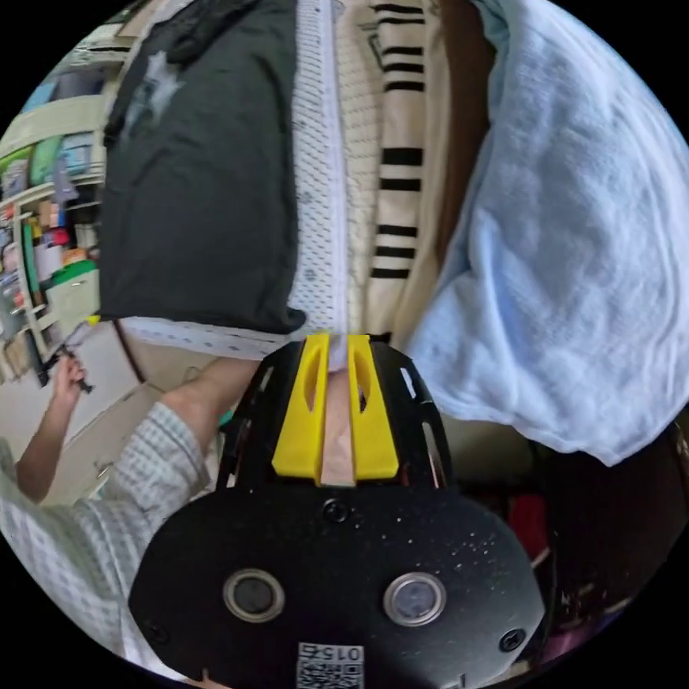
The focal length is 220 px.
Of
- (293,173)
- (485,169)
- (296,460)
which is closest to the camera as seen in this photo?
(296,460)

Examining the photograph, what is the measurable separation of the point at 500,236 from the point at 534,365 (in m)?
0.094

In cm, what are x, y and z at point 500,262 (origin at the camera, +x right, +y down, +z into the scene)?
(10.1, -5.2, 11.7)

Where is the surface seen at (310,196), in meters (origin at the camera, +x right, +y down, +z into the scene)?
(-0.030, -0.136, 0.177)

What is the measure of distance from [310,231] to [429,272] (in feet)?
0.381

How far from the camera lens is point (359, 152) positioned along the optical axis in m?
0.157

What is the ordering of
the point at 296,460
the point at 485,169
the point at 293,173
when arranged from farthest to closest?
the point at 293,173 > the point at 485,169 > the point at 296,460

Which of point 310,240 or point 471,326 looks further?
point 310,240

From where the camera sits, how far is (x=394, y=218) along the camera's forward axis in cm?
17.5

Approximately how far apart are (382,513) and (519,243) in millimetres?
154

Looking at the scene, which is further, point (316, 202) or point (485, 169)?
point (316, 202)

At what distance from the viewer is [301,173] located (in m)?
0.165

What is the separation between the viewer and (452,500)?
4.6cm

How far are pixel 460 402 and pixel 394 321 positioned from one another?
9.7cm

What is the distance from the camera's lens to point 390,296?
0.670 feet

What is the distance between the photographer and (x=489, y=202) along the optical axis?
0.107m

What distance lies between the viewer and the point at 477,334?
137 mm

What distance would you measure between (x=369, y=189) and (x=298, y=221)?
0.241ft

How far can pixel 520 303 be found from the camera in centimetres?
11.6

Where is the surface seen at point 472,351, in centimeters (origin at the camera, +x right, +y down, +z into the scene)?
(9.1, 0.5, 14.3)

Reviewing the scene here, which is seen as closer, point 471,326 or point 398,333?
point 471,326

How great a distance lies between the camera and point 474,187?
0.382 feet
